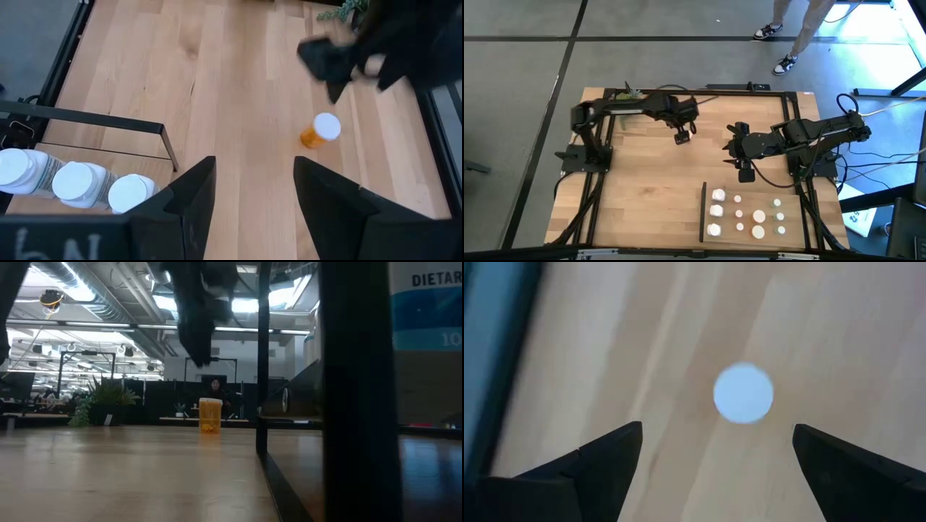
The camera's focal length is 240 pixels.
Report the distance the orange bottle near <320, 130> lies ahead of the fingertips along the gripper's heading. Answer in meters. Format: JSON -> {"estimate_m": 0.256}
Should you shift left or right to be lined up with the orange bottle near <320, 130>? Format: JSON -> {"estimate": "right"}
